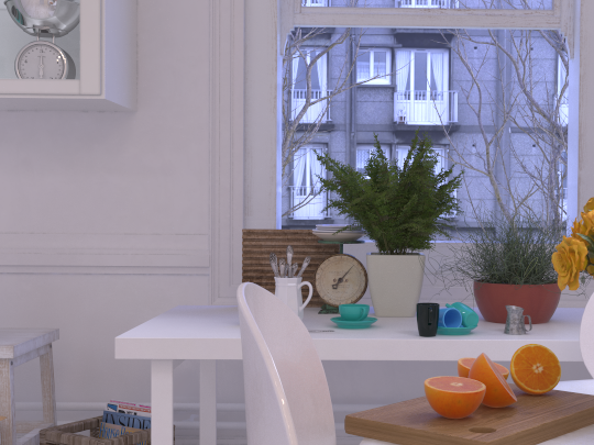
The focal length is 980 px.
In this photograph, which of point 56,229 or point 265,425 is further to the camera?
point 56,229

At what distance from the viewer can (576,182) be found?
3250 mm

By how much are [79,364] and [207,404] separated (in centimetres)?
59

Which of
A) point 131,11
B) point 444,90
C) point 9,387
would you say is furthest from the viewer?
point 444,90

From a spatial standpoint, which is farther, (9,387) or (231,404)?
(231,404)

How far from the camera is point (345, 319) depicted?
2458 millimetres

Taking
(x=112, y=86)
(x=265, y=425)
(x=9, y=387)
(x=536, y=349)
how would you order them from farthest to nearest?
(x=112, y=86) > (x=9, y=387) > (x=536, y=349) > (x=265, y=425)

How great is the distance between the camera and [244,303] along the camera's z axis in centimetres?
97

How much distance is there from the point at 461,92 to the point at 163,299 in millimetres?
3749

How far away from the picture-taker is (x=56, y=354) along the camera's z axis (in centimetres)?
335

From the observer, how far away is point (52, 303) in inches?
132

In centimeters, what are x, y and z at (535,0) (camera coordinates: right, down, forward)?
(83, -78, 335)

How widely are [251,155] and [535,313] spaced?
1217 millimetres

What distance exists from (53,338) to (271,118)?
39.3 inches

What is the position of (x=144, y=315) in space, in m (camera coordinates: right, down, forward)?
(-0.51, 0.31, 3.32)

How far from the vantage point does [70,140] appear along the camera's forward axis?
333 centimetres

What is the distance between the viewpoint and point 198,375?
10.9 ft

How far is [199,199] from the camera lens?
3.30m

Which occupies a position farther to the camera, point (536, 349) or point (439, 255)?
point (439, 255)

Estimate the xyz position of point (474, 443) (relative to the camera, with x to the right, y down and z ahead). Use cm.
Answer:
(21, 26, 113)

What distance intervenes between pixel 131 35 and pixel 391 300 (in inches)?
49.9

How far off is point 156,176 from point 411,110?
3.53 meters

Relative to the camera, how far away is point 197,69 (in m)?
3.30
